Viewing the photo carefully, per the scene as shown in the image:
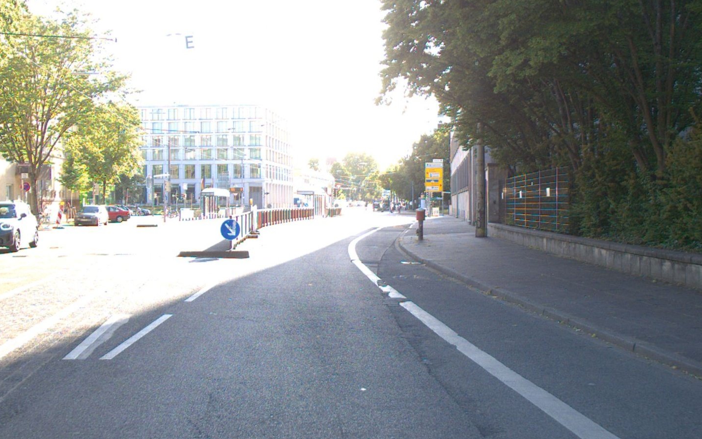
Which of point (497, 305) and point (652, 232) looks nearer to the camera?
point (497, 305)

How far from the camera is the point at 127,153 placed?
72.3 m

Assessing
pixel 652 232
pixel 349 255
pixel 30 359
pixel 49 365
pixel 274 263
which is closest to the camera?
pixel 49 365

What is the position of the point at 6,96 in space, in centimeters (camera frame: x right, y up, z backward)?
(-2189, 742, -4958)

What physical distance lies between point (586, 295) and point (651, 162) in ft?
20.4

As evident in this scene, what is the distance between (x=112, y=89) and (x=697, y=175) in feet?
135

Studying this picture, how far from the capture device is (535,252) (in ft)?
74.9

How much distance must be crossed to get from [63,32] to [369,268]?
3332 cm

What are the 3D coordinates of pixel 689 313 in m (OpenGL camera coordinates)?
(4.67, -1.23, -11.13)

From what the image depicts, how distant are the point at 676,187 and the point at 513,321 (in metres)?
6.63

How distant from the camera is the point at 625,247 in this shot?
673 inches

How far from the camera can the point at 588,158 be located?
2387 centimetres

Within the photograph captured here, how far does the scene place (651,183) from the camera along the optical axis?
18.0 metres

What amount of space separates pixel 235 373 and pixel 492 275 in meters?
10.6

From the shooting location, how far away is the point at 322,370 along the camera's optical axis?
24.9ft

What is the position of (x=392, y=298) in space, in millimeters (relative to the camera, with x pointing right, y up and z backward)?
(717, -1296, -13772)

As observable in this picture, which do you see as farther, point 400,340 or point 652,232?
point 652,232

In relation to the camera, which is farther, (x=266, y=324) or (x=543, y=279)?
(x=543, y=279)

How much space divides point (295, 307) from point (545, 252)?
12457mm

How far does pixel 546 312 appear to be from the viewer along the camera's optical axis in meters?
12.2

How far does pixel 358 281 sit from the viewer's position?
1657cm

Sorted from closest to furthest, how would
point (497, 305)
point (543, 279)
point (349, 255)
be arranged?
point (497, 305), point (543, 279), point (349, 255)

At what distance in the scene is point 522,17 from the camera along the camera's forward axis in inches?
616
